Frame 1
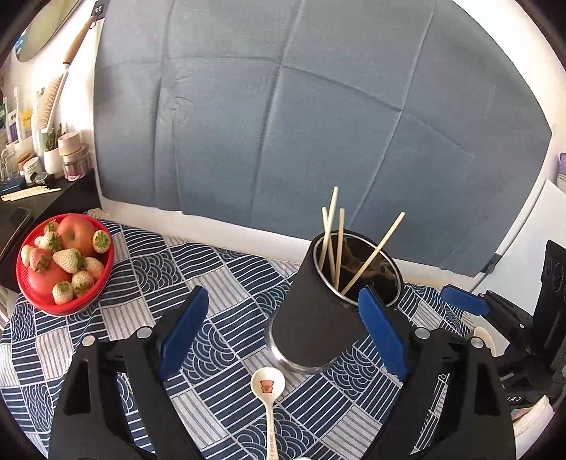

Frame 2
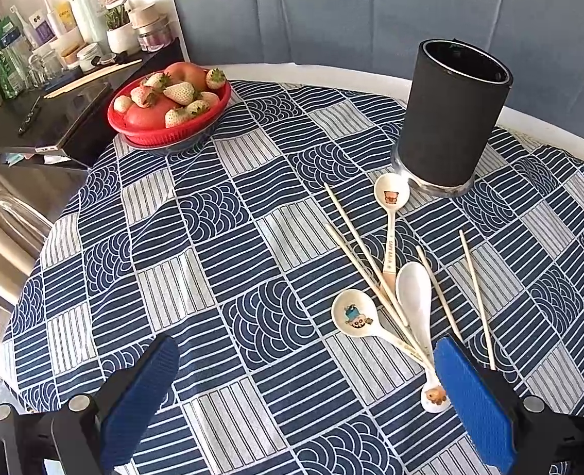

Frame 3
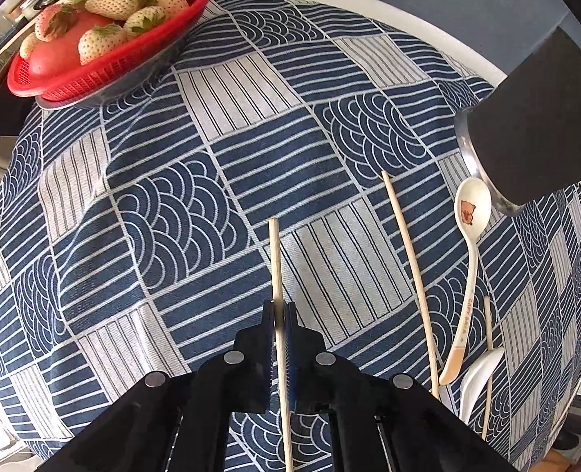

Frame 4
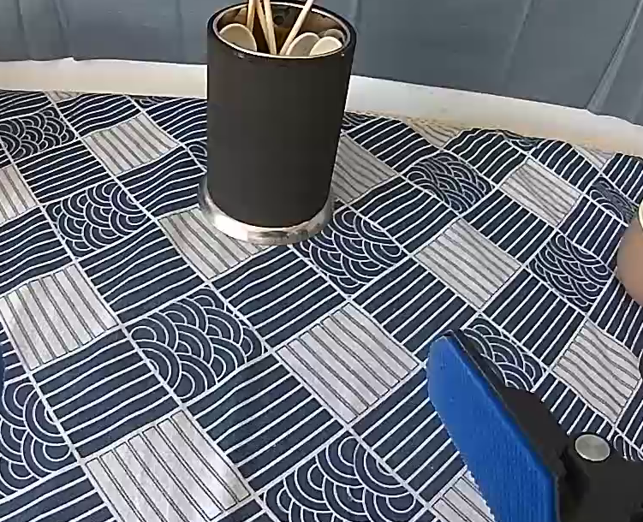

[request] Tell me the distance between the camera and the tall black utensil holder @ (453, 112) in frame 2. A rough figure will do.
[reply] approx. 11 inches
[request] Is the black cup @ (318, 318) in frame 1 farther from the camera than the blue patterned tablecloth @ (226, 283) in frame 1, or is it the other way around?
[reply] the blue patterned tablecloth
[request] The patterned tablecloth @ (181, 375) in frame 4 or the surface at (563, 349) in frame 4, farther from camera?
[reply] the surface at (563, 349) in frame 4
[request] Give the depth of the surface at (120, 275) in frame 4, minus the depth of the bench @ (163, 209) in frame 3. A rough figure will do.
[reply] 9 inches
